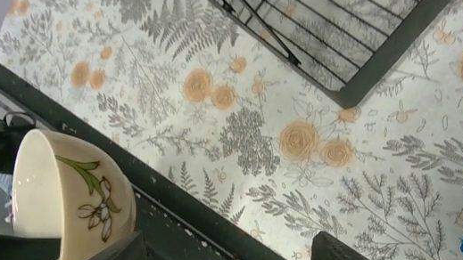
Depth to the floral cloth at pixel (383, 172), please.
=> About 34.5 cm
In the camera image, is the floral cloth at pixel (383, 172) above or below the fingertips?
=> Above
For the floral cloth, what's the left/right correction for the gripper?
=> 13.7 cm right
